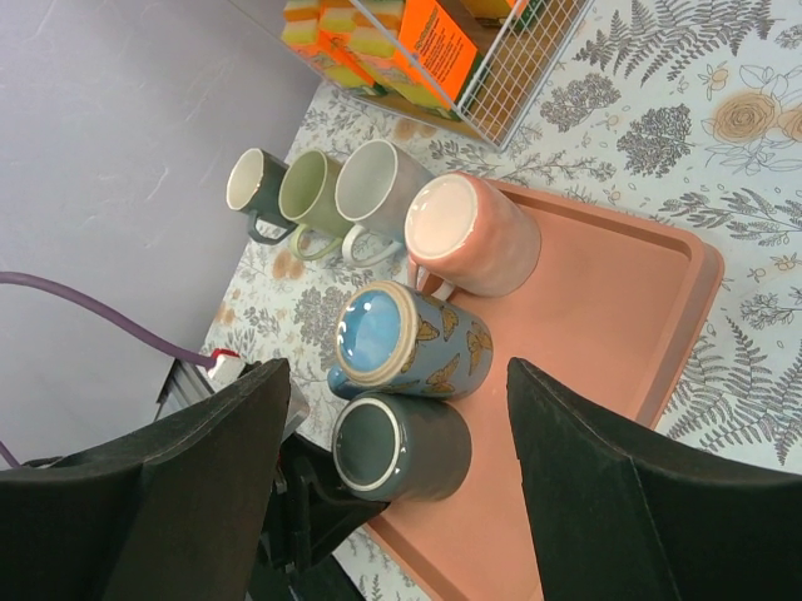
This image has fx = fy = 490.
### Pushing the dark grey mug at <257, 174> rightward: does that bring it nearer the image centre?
yes

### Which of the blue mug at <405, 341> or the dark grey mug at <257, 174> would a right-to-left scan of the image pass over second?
the dark grey mug

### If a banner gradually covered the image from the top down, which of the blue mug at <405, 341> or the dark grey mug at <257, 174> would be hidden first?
the dark grey mug

